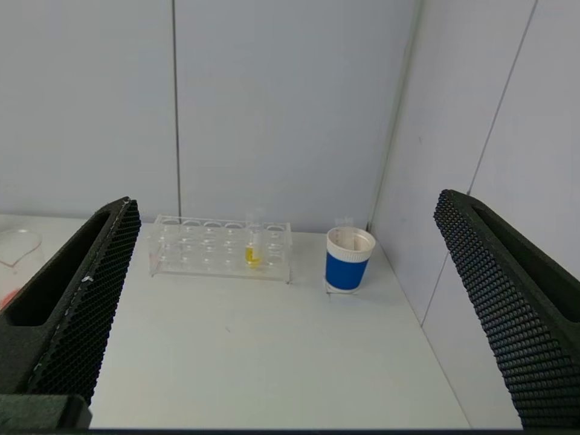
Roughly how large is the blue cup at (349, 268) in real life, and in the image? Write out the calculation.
True size ≈ 10.8 cm
Edge pixels: (348, 293), (351, 227)
Size in pixels = √((351 - 348)² + (293 - 227)²) = 66 px
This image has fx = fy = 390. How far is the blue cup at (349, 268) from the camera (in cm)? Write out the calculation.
Distance = focal length · true size / size in pixels = 390 · 10.8 / 66 = 63.8 cm
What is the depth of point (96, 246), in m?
0.100
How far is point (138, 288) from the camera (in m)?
0.630
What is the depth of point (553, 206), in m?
0.352
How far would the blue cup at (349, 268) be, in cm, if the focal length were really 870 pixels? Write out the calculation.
Distance = focal length · true size / size in pixels = 870 · 10.8 / 66 = 142.4 cm
